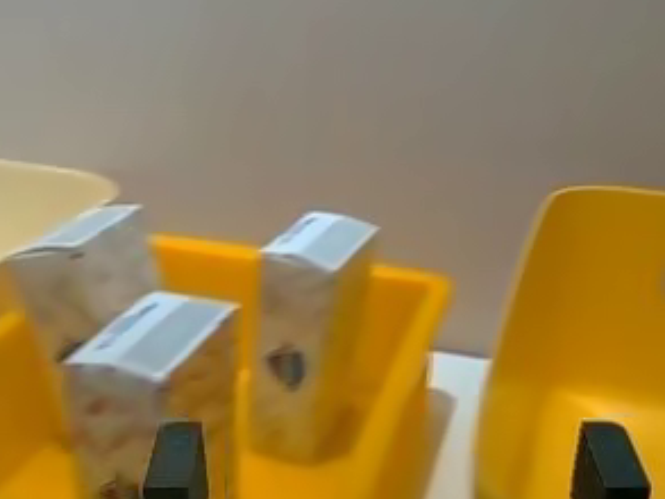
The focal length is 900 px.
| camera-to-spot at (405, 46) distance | 19.0 inches |
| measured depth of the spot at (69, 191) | 22.1 inches |
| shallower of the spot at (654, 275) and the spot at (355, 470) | the spot at (355, 470) |
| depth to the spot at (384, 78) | 19.4 inches |
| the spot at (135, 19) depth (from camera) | 20.6 inches |
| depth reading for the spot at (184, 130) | 21.2 inches |
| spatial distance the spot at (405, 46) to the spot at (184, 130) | 5.7 inches |
